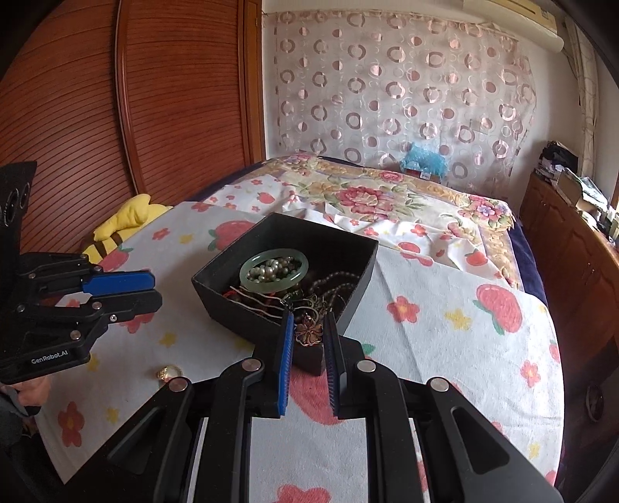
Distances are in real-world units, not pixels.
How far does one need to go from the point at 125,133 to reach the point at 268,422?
0.95 metres

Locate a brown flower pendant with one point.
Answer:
[310, 334]

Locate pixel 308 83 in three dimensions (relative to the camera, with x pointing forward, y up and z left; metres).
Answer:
(1.650, 1.540, 0.002)

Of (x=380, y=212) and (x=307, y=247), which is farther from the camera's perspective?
(x=380, y=212)

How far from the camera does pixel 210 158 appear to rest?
103.0cm

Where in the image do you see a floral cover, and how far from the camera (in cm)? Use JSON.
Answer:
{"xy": [368, 197], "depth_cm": 105.8}

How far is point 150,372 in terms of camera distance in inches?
6.75

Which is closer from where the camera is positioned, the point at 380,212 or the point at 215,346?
the point at 215,346

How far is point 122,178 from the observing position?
665mm

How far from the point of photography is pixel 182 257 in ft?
0.99

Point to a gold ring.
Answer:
[169, 372]

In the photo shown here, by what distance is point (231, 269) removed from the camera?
23.3cm

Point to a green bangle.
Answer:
(274, 273)

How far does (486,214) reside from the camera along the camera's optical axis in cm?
93.8

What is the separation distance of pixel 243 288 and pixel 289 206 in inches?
28.45

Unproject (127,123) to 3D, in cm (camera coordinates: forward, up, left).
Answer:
(55.9, 49.4, 64.7)

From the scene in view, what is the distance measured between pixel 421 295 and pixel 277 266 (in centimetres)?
16.3

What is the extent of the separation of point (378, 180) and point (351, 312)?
1.15 meters

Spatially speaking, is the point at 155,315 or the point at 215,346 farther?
the point at 155,315

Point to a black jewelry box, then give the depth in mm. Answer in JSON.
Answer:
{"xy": [217, 283], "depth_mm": 219}

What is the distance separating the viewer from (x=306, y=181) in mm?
1171

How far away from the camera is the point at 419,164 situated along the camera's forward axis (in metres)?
1.66
